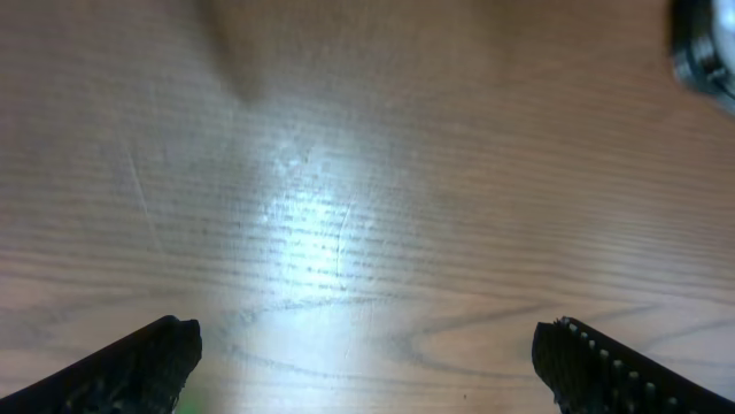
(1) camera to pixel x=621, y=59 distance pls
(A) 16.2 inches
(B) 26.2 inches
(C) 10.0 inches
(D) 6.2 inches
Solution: (D) 6.2 inches
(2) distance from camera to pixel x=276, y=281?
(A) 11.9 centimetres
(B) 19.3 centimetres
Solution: (B) 19.3 centimetres
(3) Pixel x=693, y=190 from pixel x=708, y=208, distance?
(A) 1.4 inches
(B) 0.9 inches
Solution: (B) 0.9 inches
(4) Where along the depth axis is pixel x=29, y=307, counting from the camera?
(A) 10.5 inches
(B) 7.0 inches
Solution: (B) 7.0 inches
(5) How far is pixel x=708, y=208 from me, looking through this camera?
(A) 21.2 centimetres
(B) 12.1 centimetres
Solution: (A) 21.2 centimetres
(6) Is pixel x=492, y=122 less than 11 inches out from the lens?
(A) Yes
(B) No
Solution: (A) Yes
